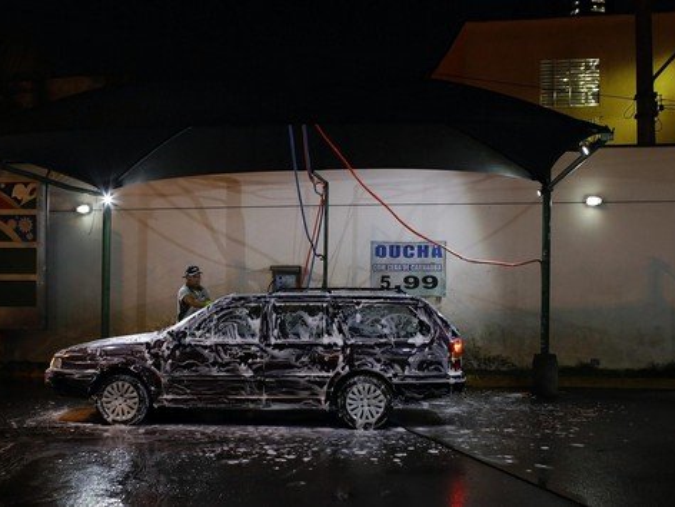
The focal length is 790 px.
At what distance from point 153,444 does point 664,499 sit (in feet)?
16.6

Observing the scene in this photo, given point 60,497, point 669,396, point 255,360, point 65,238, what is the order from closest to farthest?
point 60,497 < point 255,360 < point 669,396 < point 65,238

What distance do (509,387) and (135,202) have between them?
759 centimetres

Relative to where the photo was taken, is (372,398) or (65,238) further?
(65,238)

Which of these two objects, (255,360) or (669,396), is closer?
(255,360)

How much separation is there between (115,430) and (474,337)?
23.0 feet

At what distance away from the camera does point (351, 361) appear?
9.49 metres

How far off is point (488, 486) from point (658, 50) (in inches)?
736

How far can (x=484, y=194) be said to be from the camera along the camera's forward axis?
14.2 m

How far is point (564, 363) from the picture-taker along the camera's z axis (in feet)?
46.0

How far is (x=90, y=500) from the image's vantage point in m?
6.45

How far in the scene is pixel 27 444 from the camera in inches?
335

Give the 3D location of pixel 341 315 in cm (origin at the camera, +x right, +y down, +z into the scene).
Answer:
(4, 76, 973)

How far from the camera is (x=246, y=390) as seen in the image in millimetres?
9453

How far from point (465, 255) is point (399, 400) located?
5133 mm

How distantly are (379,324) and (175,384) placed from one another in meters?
2.58

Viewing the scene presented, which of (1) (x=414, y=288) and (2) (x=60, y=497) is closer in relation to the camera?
(2) (x=60, y=497)

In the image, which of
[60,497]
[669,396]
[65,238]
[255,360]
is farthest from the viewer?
[65,238]

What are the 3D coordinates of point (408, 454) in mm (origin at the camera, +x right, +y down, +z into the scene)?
(741, 2110, 8362)

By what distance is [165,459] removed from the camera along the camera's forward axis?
790 centimetres

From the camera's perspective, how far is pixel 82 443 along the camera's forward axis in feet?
28.2

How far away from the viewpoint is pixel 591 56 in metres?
22.6

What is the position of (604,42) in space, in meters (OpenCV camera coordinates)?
(7.39, -5.86, 22.36)
